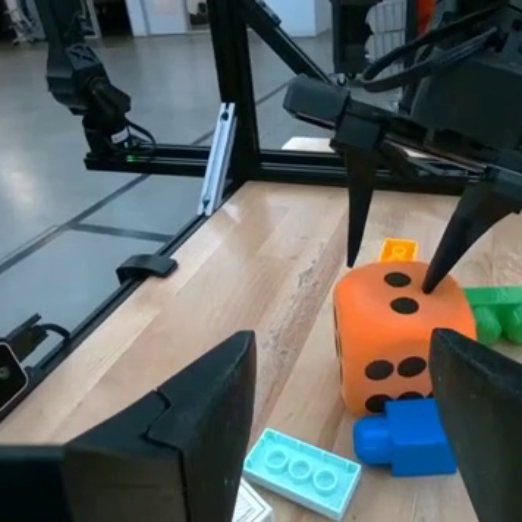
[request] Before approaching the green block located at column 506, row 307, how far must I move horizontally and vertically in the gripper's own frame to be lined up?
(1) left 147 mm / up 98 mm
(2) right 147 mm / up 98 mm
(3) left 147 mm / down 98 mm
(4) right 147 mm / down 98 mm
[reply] (4)
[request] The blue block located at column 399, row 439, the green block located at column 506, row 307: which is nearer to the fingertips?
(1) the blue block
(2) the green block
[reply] (1)
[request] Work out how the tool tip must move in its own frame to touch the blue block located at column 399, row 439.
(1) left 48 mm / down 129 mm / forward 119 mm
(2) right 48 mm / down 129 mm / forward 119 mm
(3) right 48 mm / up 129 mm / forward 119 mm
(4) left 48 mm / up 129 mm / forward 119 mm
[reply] (2)
